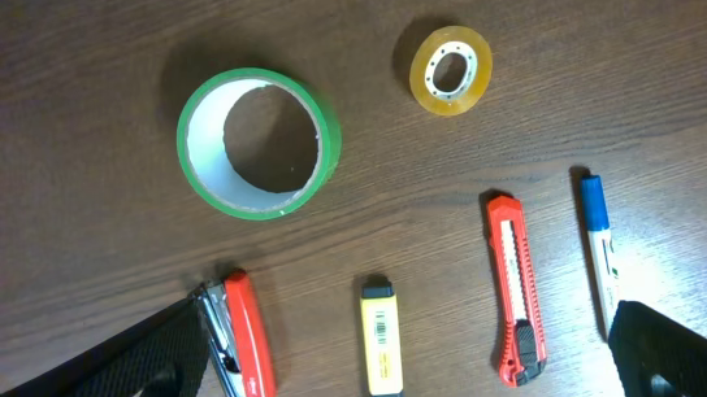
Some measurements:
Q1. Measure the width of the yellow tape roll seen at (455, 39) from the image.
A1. approx. 2.3 in

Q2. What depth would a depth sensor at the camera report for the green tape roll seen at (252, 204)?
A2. approx. 10.2 in

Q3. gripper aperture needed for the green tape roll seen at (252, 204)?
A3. approx. 3.5 in

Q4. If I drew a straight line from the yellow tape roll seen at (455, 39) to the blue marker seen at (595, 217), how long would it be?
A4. approx. 6.2 in

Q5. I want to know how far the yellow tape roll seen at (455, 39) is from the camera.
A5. approx. 10.6 in

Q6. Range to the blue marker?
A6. approx. 11.6 in

